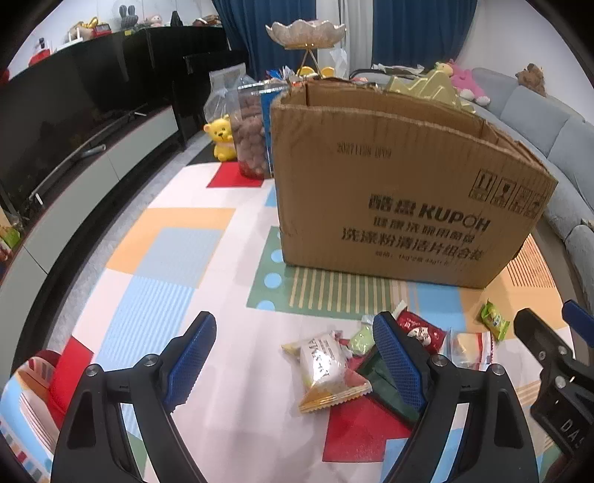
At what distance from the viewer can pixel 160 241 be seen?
0.27m

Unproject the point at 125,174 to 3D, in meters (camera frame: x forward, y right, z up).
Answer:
(0.985, -0.964, 0.447)

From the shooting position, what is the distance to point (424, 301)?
0.20m

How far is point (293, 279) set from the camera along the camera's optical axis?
22.3 centimetres

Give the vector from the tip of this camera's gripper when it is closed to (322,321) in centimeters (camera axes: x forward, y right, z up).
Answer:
(6.3, 2.5, -2.5)

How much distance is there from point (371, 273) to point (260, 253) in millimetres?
118

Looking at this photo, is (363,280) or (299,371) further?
(363,280)

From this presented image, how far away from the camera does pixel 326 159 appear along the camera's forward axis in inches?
5.22

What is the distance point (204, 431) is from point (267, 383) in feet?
0.23

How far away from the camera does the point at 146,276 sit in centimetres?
23.3

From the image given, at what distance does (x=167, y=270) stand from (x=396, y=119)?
0.26 m

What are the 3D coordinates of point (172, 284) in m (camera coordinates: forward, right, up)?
(0.225, -0.134, -0.036)

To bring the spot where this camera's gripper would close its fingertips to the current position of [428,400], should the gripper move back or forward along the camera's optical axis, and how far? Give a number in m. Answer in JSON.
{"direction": "back", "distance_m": 0.079}

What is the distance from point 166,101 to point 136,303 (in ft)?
5.73

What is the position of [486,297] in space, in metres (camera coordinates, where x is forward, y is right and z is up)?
(0.188, 0.217, -0.051)

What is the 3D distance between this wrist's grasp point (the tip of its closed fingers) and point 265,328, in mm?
73

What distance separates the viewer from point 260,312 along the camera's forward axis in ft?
0.66

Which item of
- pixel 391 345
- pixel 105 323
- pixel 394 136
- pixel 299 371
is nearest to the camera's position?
pixel 391 345

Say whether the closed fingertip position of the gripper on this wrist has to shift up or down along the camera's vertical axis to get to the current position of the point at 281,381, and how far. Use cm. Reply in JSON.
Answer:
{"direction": "down", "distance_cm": 6.7}

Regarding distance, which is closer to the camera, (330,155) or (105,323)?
(330,155)

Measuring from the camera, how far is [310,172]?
0.14m

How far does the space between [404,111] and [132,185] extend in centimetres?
147.0

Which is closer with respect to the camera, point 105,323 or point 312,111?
point 312,111

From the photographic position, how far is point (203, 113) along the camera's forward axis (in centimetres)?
169.4

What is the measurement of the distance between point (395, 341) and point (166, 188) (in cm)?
41.8

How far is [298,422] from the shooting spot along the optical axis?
137 mm

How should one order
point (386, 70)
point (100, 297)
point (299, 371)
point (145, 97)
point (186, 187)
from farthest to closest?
point (386, 70)
point (145, 97)
point (186, 187)
point (100, 297)
point (299, 371)
